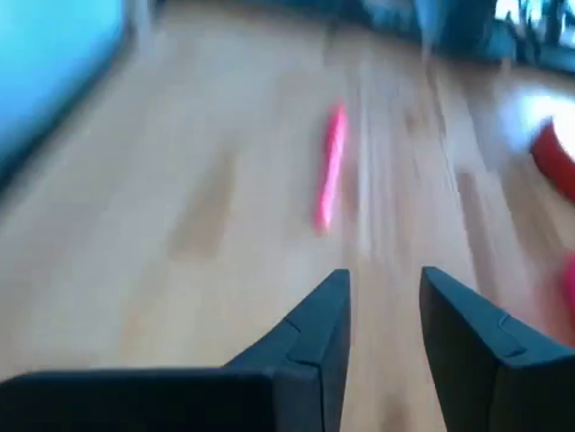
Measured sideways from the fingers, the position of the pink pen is 20mm to the left.
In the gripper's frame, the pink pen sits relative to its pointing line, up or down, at 13mm up.
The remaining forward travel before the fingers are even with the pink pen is 257mm.
